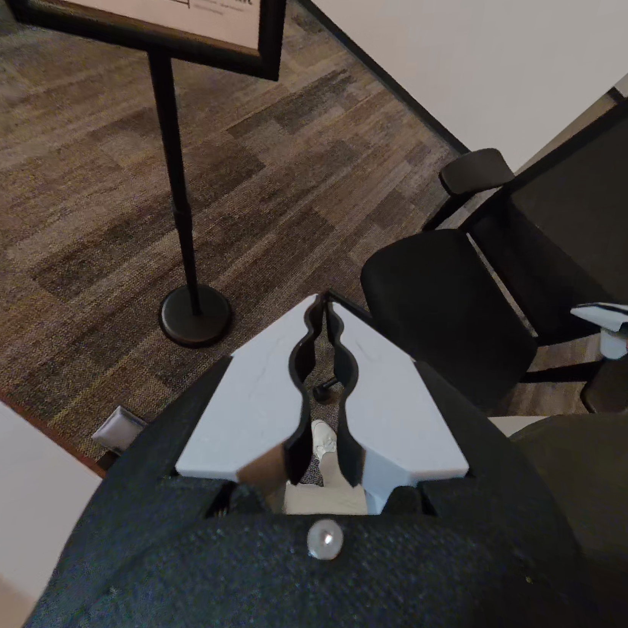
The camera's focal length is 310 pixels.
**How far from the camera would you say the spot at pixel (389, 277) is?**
81.4 cm

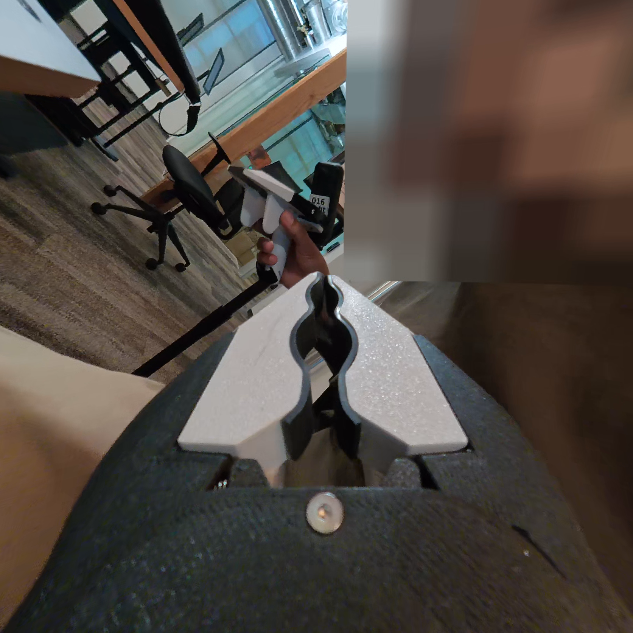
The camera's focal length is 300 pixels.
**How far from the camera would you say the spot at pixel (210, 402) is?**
7.5 cm

